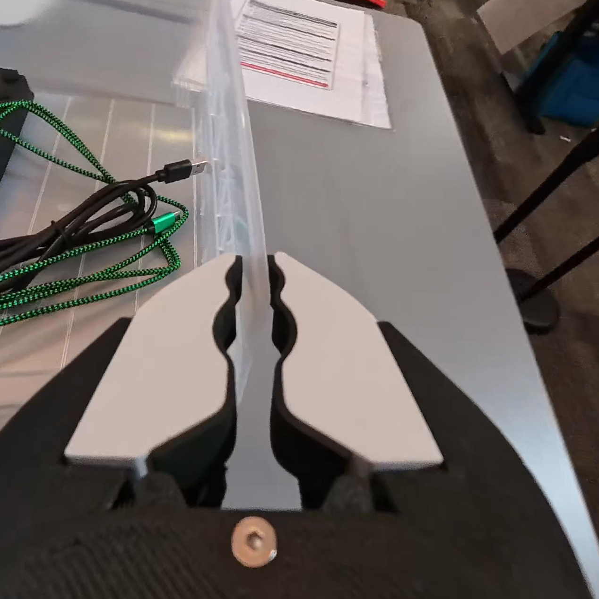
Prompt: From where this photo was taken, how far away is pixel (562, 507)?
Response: about 223 millimeters

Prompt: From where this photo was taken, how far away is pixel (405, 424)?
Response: about 75 millimeters

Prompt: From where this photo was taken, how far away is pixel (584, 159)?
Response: about 808 millimeters

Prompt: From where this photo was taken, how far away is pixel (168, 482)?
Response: about 60 millimeters

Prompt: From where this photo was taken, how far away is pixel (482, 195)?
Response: about 1655 millimeters

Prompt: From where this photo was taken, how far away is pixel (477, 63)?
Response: about 2375 millimeters

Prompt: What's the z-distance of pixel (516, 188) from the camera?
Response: about 1737 millimeters

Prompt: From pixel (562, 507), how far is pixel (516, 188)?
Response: about 1804 millimeters

